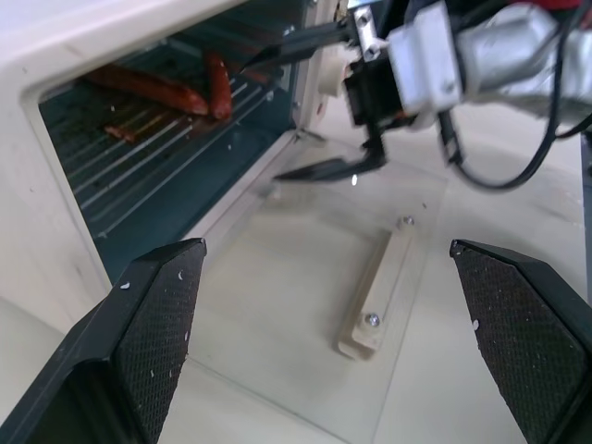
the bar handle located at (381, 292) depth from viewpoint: 27.0cm
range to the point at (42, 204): 13.1cm
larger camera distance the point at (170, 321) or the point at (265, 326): the point at (265, 326)
